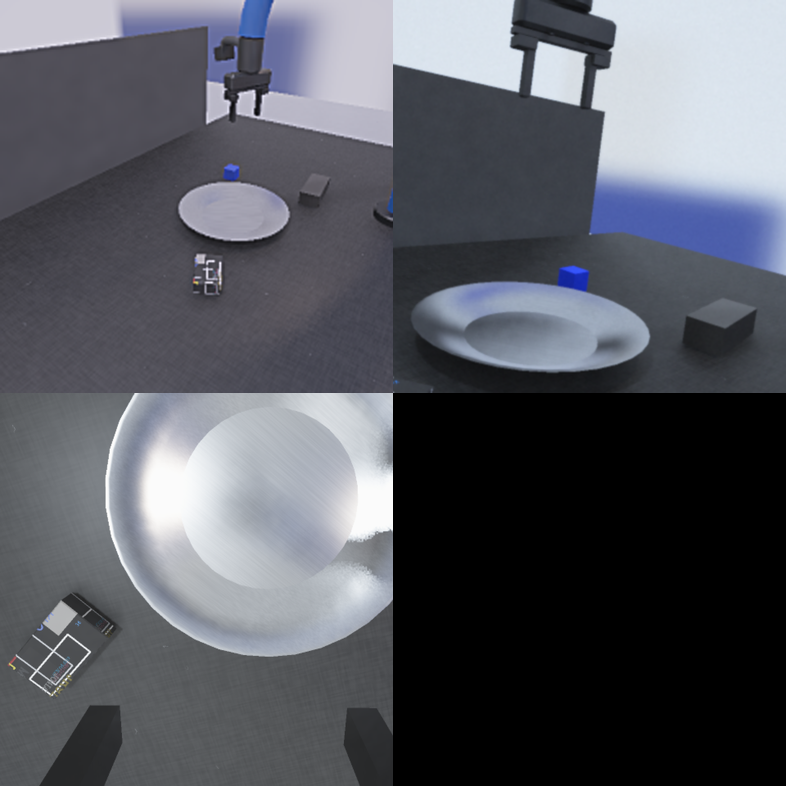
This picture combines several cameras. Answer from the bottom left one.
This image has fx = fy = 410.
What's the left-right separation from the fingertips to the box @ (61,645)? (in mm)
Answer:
Just about 136 mm to the left.
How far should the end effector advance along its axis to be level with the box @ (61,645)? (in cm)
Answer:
21.1 cm.
